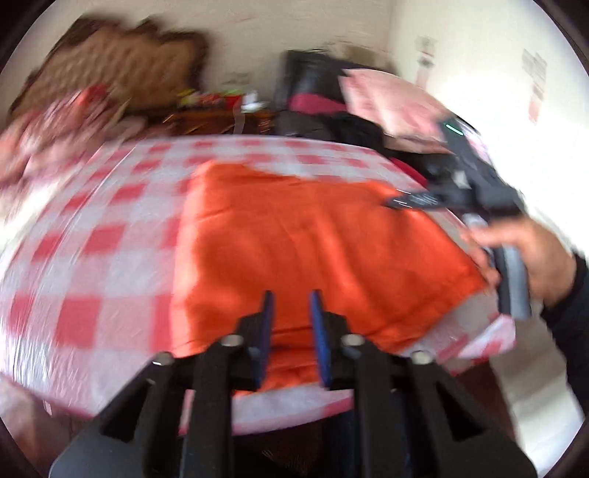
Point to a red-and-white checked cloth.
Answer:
(92, 228)

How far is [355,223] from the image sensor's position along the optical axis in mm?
232

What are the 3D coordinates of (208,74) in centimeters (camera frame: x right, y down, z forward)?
(-54.6, -107.7, 109.2)

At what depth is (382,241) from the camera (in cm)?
21.8

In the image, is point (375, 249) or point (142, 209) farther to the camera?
point (142, 209)

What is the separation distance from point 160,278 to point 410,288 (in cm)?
22.1

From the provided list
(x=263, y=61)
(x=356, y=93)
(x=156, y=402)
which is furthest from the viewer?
(x=263, y=61)

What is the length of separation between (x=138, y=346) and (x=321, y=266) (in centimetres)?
16.2

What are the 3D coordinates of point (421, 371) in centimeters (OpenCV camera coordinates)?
(4.3, 4.3, 5.9)

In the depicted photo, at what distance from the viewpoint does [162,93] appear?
3.342 ft

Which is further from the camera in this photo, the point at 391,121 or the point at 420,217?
the point at 391,121

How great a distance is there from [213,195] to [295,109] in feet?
3.24

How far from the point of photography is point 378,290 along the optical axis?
171mm

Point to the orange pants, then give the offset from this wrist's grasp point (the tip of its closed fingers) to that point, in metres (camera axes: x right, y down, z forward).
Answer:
(313, 249), offset (0.017, -0.029, 0.070)

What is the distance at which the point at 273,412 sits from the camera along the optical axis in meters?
0.12

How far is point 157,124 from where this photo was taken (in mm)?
1113

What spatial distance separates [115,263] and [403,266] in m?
0.28

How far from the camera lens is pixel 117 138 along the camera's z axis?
84.3 cm

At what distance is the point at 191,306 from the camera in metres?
0.14
